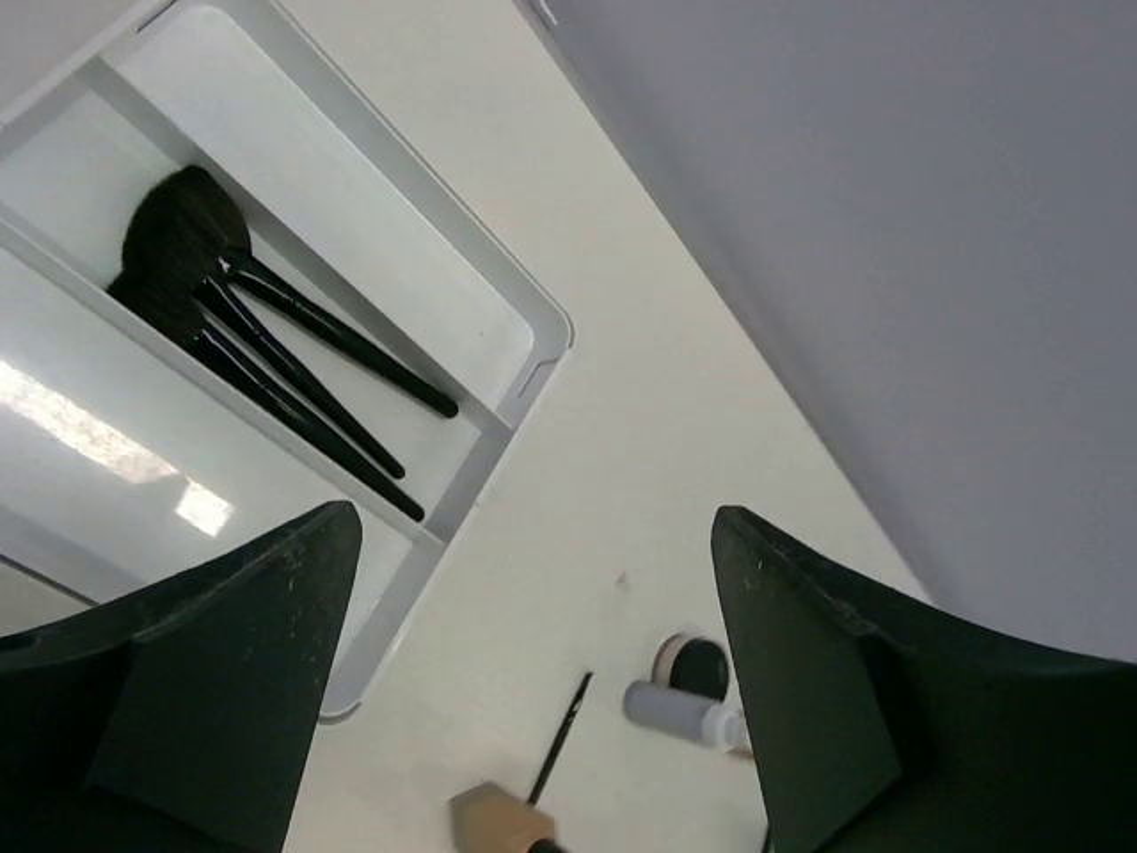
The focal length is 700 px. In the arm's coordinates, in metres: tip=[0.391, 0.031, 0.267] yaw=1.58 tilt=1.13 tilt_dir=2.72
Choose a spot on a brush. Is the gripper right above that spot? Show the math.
Brush: at (222, 223)
Where the gripper would land: (208, 503)
Gap right in the picture ≈ -0.004 m
Gap up in the picture ≈ 0.134 m
Picture right, in the arm's axes = (cos(yaw), sin(yaw)) = (cos(1.58), sin(1.58)) = (-0.009, 1.000)
Picture up, in the arm's axes = (-sin(yaw), cos(yaw)) = (-1.000, -0.009)
Move = gap right * picture right + gap up * picture up = -0.004 * (-0.009, 1.000) + 0.134 * (-1.000, -0.009) = (-0.134, -0.005) m
New position = tip + move = (0.391, 0.031) + (-0.134, -0.005) = (0.257, 0.026) m
Length of the move = sqrt((-0.134)^2 + (-0.005)^2) = 0.134 m
Lined up (within 0.02 m)? 0.134 >= 0.02, so no
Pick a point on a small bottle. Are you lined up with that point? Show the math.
Small bottle: at (693, 718)
Where the gripper would land: (208, 503)
Gap right in the picture ≈ 0.287 m
Gap up in the picture ≈ -0.144 m
Picture right, in the arm's axes = (cos(yaw), sin(yaw)) = (cos(1.58), sin(1.58)) = (-0.009, 1.000)
Picture up, in the arm's axes = (-sin(yaw), cos(yaw)) = (-1.000, -0.009)
Move = gap right * picture right + gap up * picture up = 0.287 * (-0.009, 1.000) + (-0.144) * (-1.000, -0.009) = (0.141, 0.288) m
New position = tip + move = (0.391, 0.031) + (0.141, 0.288) = (0.532, 0.319) m
Length of the move = sqrt(0.141^2 + 0.288^2) = 0.321 m
Lined up (within 0.02 m)? 0.321 >= 0.02, so no
